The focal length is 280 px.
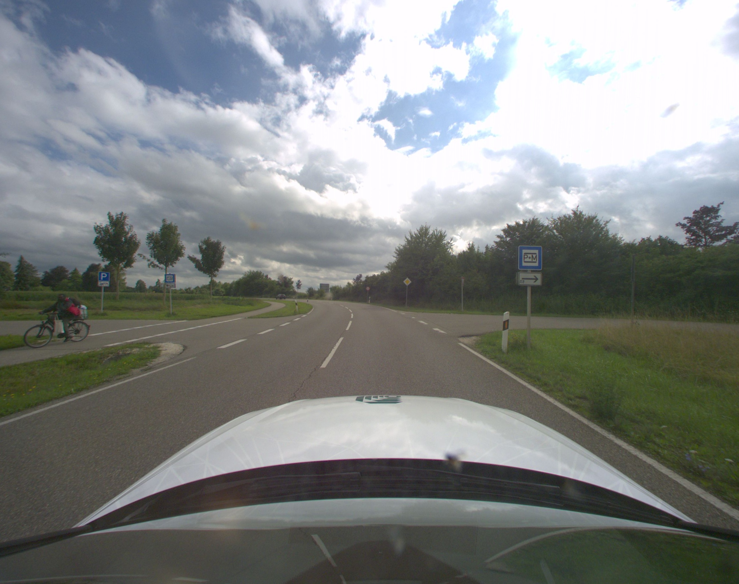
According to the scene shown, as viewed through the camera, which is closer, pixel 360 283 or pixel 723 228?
pixel 723 228

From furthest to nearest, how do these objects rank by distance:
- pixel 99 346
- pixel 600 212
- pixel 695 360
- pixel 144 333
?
pixel 600 212
pixel 144 333
pixel 99 346
pixel 695 360

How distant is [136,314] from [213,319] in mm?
6291

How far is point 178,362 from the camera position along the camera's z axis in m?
6.46

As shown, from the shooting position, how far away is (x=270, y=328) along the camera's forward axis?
42.1ft

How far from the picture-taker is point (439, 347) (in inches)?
299

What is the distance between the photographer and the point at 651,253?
19.7 meters

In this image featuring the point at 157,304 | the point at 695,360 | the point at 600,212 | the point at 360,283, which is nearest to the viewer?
the point at 695,360

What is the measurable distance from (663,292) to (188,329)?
28.8 metres

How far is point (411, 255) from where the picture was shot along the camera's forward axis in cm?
3295

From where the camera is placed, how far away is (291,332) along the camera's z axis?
11.3m

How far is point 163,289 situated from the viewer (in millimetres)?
21915

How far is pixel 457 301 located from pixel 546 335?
56.8ft

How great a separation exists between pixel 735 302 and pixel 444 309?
17081mm

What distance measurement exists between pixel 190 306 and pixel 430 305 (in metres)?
23.0

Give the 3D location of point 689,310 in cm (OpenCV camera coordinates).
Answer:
(1836, 113, 1610)

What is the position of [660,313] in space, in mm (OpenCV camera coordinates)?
(17601, 1393, 17055)

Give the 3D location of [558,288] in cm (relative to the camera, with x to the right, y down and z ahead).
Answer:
(1475, -12, 2219)

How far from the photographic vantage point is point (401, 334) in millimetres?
10004

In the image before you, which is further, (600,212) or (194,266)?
(194,266)

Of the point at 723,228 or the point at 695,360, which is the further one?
the point at 723,228

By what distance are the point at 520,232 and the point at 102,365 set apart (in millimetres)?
28068

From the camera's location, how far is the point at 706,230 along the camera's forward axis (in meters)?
22.3
